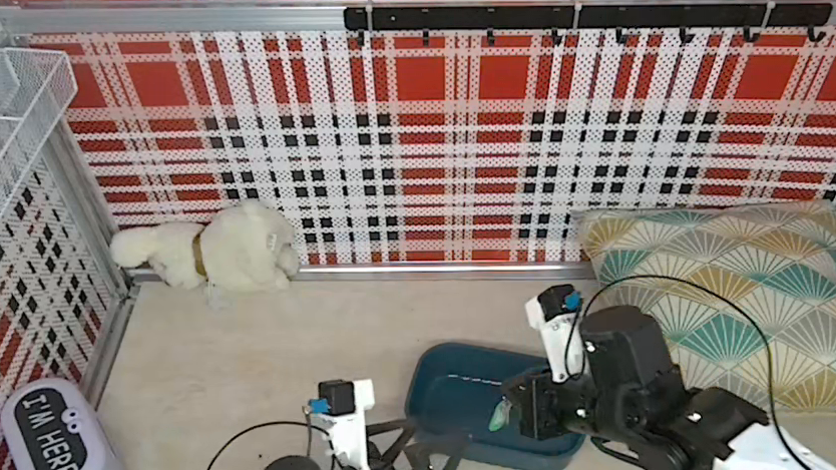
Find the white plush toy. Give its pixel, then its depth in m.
(246, 245), 1.136 m
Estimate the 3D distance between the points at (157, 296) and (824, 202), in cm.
108.6
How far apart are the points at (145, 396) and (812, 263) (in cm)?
97.4
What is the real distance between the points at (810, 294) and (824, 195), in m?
0.28
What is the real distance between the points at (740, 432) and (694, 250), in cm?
52.9
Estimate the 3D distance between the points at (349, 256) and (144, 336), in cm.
36.1
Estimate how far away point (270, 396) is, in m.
1.08
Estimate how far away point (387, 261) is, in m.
1.29
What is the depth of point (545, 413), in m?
0.71
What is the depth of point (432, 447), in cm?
70.8
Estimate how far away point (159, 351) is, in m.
1.14
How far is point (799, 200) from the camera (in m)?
1.16
